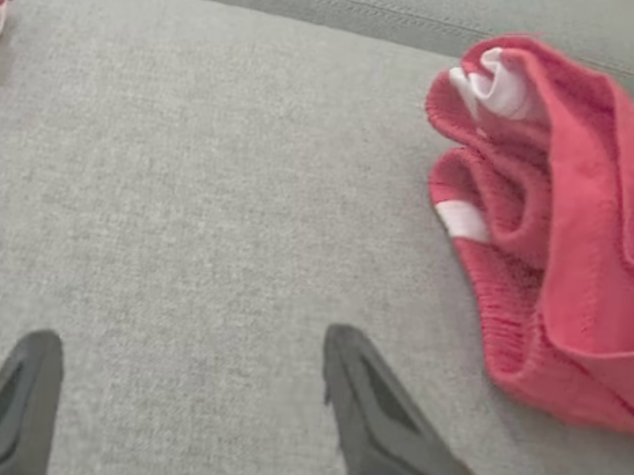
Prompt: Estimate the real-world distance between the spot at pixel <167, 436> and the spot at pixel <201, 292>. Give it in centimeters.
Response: 4.7

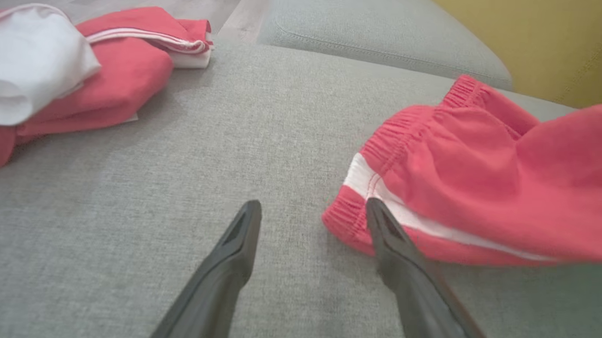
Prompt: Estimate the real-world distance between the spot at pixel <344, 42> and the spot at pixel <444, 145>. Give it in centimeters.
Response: 43.0

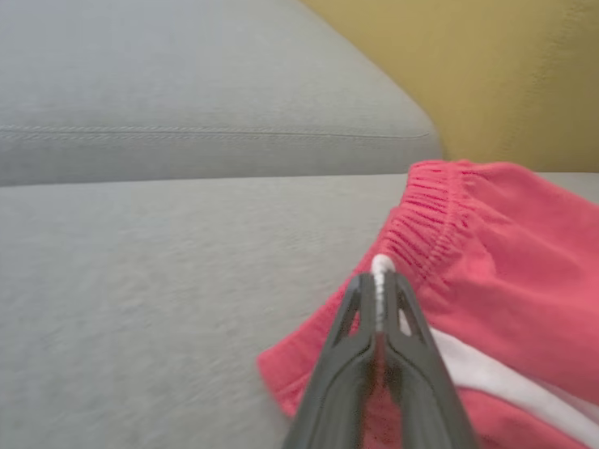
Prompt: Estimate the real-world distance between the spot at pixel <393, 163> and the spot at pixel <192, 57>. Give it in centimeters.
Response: 25.9

